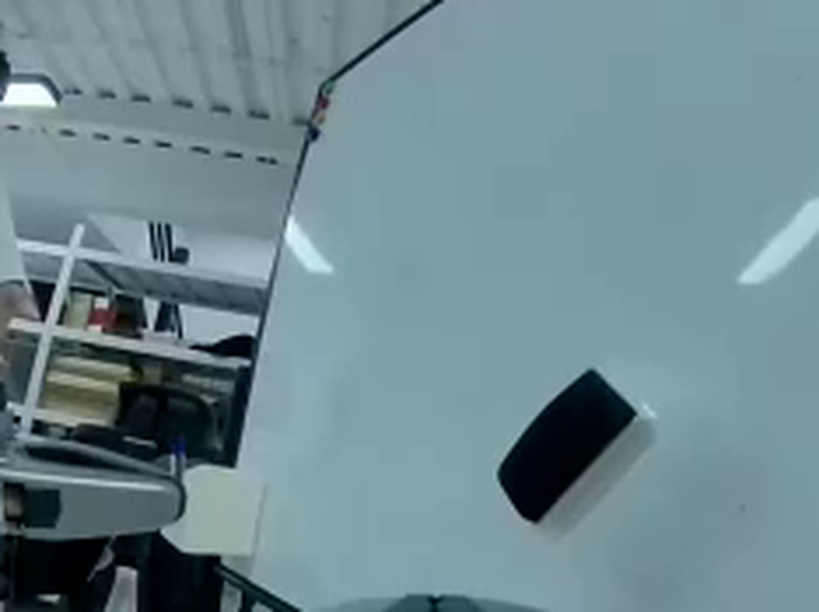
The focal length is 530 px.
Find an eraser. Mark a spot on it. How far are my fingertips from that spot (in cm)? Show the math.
Where the fingertips would meet: pixel (408, 575), depth: about 10.7 cm
Eraser: pixel (568, 449), depth: about 36.9 cm
Forward = object depth - fingertip depth = 36.9 - 10.7 = 26.2 cm
Right of the fingertips: about 9.8 cm
Down from the fingertips: about 3.5 cm
Total distance = sqrt(forward^2 + right^2 + down^2) = sqrt(26.2^2 + 9.8^2 + 3.5^2) = 28.2 cm
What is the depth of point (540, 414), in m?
0.391
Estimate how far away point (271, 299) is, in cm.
87.8
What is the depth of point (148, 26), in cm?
264.8
